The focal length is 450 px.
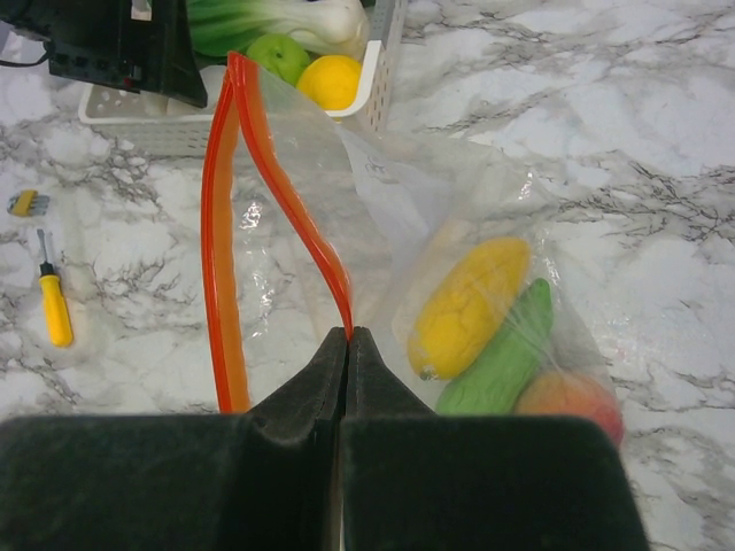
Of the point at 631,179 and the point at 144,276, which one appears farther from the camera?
the point at 144,276

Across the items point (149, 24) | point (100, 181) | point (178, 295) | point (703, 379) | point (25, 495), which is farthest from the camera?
point (100, 181)

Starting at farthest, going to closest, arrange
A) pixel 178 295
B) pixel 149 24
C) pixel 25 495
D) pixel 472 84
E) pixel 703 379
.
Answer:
1. pixel 178 295
2. pixel 472 84
3. pixel 149 24
4. pixel 703 379
5. pixel 25 495

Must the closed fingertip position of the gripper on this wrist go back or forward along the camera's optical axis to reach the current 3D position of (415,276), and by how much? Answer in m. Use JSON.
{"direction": "forward", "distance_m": 0.204}

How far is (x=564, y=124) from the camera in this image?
0.368 meters

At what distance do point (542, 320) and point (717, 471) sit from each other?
14.5 cm

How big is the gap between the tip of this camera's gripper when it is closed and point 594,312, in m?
0.247

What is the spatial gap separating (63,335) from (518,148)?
480 millimetres

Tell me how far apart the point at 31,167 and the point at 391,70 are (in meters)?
0.470

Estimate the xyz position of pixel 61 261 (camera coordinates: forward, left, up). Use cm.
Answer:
(50.2, 34.8, 1.9)

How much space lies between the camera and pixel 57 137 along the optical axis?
21.82 inches

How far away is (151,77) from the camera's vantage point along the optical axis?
0.341 metres

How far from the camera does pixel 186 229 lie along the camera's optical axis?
0.459 meters

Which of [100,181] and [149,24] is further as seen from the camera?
[100,181]

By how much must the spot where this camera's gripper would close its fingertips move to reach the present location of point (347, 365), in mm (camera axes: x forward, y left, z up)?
(-39, 0, -2)

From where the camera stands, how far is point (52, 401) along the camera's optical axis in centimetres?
46.0

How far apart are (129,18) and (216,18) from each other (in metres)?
0.128

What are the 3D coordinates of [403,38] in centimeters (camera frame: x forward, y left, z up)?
(43.4, -3.2, 23.2)

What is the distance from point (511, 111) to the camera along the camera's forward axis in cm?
38.4

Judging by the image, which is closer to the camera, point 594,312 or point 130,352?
point 594,312

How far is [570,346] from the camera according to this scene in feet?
1.075

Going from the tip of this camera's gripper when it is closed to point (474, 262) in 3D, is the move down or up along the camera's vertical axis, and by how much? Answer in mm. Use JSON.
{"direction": "up", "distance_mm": 30}

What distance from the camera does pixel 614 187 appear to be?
344 millimetres

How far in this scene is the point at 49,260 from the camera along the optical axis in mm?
507

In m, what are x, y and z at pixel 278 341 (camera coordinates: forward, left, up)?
(0.398, 0.081, -0.056)

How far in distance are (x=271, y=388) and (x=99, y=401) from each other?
192 mm

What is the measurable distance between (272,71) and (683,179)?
34.5 cm
